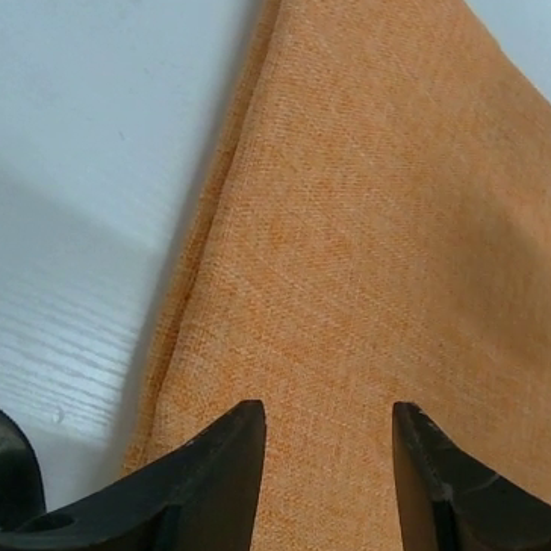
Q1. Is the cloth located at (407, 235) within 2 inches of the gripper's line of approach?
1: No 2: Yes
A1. 1

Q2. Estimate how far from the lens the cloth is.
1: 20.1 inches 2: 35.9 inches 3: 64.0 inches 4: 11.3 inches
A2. 4

